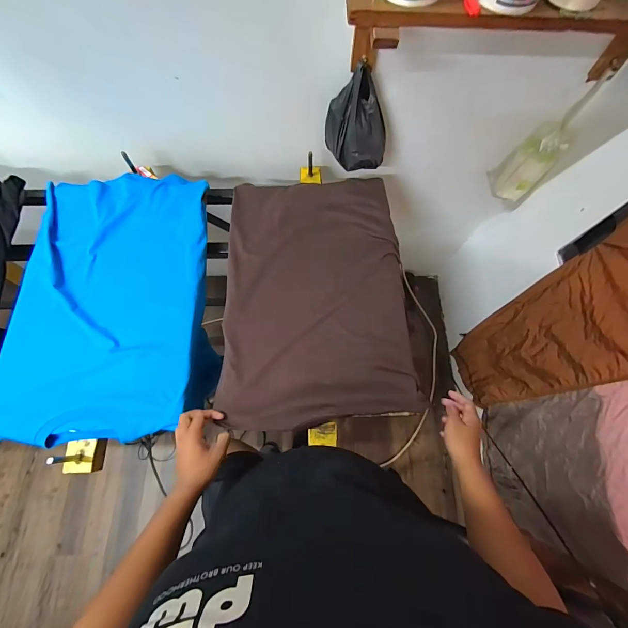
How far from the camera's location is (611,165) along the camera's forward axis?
738mm

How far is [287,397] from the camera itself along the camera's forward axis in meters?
0.663

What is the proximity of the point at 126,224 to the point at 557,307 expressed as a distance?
1167 millimetres

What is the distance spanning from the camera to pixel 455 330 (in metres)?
1.474

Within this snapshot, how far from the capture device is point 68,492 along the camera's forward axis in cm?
129.3

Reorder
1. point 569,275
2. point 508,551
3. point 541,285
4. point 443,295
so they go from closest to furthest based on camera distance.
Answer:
point 508,551 < point 569,275 < point 541,285 < point 443,295

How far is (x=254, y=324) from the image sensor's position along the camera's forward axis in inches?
28.26

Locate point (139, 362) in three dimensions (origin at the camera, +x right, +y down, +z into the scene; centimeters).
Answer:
(-37.5, 10.5, 68.3)

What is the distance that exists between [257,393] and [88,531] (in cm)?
122.9

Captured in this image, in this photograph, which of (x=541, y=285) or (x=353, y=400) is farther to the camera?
(x=541, y=285)

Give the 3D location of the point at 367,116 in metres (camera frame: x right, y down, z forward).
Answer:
(0.125, -0.463, 0.743)

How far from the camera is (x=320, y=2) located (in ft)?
3.072

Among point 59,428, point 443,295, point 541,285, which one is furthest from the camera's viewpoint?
point 443,295

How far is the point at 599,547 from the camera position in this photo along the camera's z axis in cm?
71.7

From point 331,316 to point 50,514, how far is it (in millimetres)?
1505

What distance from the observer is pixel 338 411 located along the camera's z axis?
2.136 ft

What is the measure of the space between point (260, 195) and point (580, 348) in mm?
918

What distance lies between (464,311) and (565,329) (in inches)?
21.32

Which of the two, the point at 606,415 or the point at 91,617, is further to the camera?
the point at 606,415

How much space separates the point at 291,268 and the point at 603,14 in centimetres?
65.2

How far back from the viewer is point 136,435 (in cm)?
63.4

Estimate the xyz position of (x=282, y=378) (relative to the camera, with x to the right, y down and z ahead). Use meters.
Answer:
(-0.066, 0.137, 0.674)

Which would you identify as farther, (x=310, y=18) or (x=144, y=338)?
(x=310, y=18)
